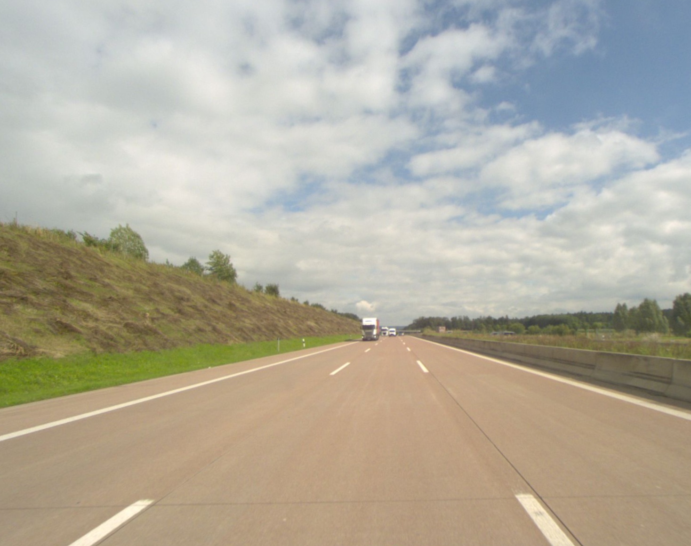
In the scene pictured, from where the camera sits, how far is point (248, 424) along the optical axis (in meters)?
7.96

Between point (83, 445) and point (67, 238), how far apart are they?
119 ft

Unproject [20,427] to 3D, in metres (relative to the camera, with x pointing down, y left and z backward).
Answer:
(3.06, 6.27, -8.74)

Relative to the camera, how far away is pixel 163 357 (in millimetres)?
25038

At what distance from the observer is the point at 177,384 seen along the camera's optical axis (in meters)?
15.1

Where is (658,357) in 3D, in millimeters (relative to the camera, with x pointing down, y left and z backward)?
(1972, -7464, -9258)

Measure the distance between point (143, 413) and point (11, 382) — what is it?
8.73 metres

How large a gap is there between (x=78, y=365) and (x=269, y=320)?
41778 millimetres

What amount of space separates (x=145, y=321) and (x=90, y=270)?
301 inches

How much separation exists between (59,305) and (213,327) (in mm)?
15668

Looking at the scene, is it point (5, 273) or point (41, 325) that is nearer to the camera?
point (41, 325)

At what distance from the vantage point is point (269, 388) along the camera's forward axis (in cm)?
1313

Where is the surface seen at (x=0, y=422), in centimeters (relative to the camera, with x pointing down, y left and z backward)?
(317, 709, -937)

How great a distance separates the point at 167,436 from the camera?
7.31 m

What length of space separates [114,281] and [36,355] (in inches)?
700

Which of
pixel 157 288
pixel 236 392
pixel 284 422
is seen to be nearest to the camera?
pixel 284 422

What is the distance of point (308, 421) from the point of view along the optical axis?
26.1 ft

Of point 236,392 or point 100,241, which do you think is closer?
point 236,392

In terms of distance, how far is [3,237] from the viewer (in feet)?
97.2

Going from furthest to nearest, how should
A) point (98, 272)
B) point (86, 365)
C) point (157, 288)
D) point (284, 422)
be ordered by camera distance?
point (157, 288), point (98, 272), point (86, 365), point (284, 422)

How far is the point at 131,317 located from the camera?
2919 cm

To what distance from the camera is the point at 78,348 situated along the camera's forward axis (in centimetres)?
2094

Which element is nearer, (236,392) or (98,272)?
(236,392)
